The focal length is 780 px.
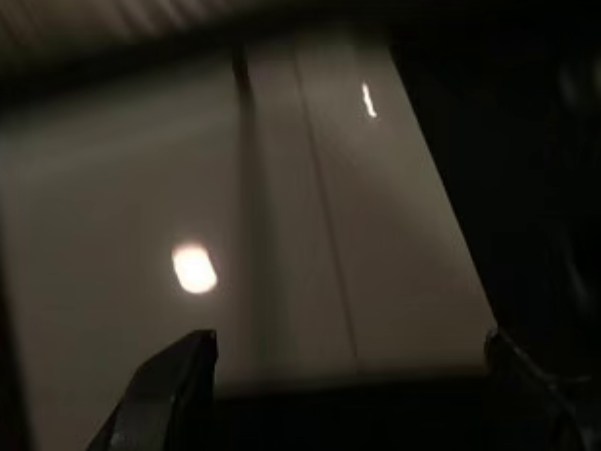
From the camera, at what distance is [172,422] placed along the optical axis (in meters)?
0.081

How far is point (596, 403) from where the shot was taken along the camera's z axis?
84 millimetres

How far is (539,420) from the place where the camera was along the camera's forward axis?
90 mm

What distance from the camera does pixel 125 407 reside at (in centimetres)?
8.8

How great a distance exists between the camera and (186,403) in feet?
0.269

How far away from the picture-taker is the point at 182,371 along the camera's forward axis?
0.288 feet
